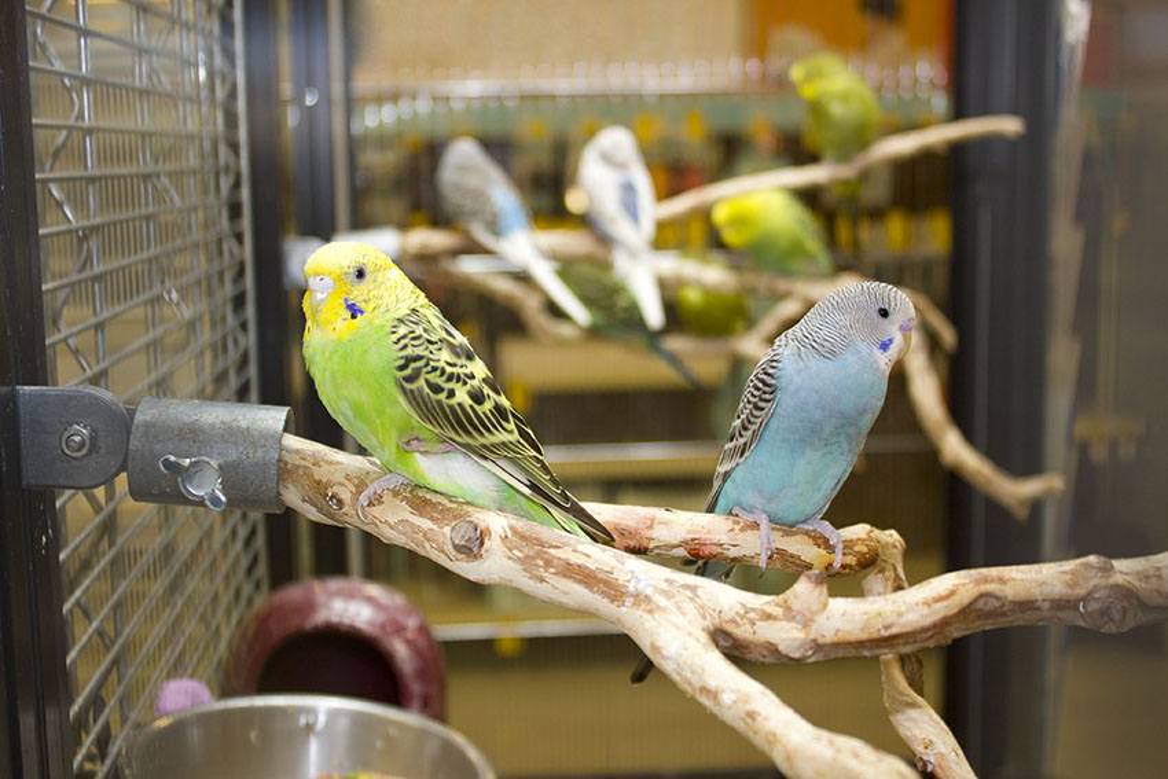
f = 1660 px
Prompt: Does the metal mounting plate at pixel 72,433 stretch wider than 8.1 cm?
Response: No.

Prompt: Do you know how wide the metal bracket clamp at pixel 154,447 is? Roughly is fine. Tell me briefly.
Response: Looks like 4 cm.

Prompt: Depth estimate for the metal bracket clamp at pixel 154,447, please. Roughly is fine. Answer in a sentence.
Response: I'd estimate 63 cm.

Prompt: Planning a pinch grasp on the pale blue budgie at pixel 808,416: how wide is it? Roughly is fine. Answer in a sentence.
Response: I'd say 5 cm.

